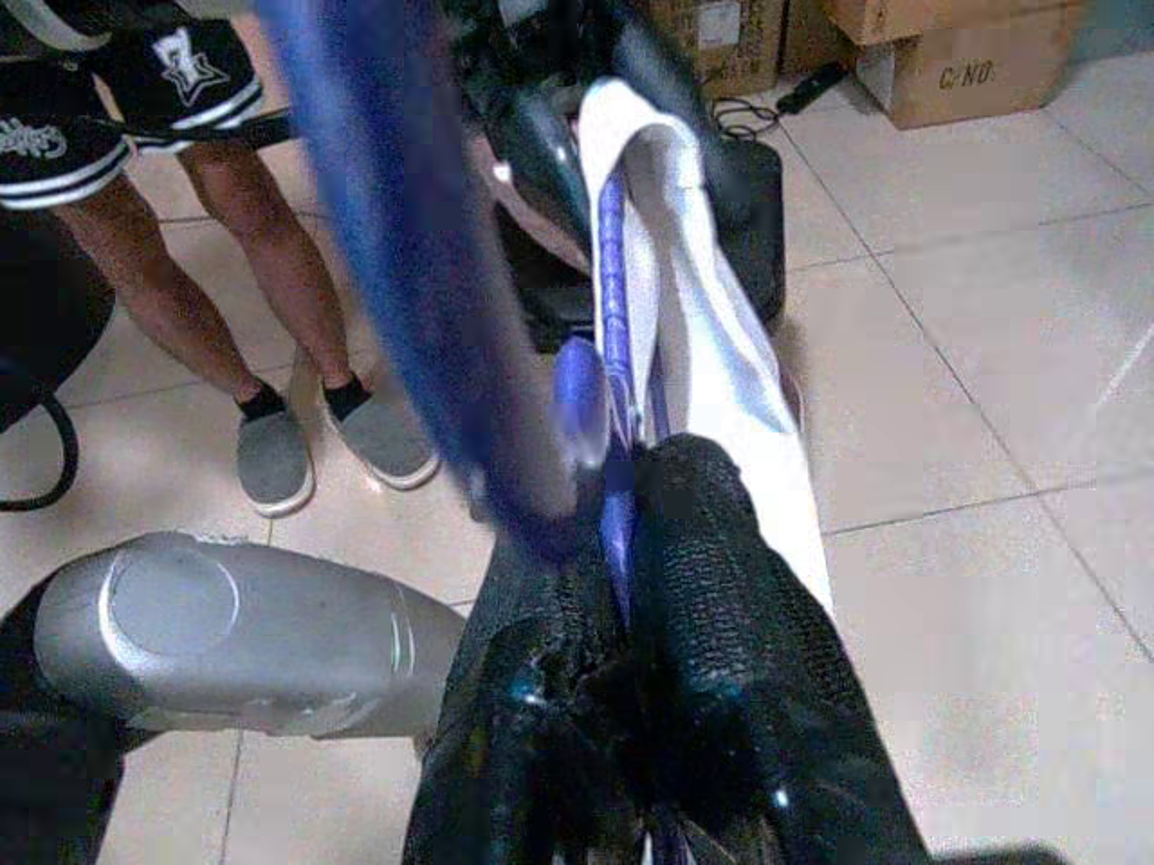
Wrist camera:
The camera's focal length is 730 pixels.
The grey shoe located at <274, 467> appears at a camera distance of 1159 millimeters.
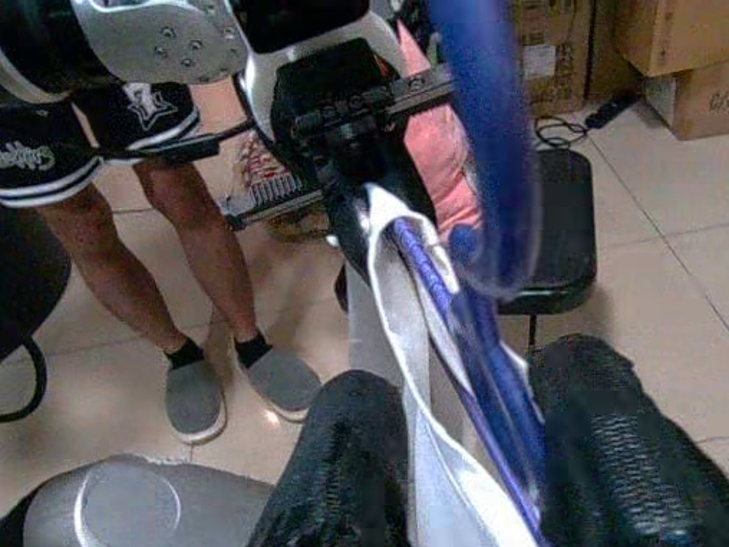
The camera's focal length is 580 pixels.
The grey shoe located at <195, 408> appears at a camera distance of 1161 millimeters.
